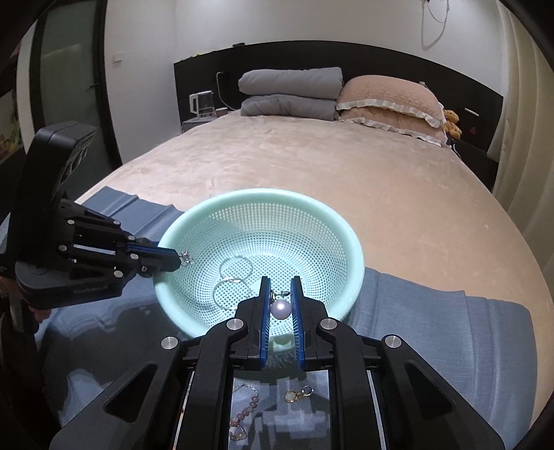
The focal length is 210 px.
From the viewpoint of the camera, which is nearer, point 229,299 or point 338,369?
point 338,369

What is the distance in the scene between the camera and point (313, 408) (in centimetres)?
14.3

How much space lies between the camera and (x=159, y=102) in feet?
5.12

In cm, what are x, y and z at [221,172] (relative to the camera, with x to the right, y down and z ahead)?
(-13.6, -14.4, 49.9)

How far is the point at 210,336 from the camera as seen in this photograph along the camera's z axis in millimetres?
66

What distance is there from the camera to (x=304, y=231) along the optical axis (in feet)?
0.90

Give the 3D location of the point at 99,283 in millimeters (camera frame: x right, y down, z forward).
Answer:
(-112, 33, 97)

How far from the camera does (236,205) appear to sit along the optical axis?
273mm

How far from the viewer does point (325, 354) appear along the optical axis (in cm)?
6.2

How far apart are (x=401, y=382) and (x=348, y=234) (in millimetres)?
182

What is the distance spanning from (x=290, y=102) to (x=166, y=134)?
1415 mm

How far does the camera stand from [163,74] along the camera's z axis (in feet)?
4.72

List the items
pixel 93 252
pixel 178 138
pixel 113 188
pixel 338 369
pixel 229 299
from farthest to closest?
pixel 178 138
pixel 113 188
pixel 229 299
pixel 93 252
pixel 338 369

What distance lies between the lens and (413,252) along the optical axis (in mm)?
282

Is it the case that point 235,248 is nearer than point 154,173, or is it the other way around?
point 235,248

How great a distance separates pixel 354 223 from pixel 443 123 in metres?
1.08

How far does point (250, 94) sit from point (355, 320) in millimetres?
1367

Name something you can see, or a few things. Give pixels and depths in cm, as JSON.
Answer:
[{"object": "bed", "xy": [312, 163], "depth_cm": 53.5}, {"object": "cloth", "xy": [433, 332], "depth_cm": 17.8}]
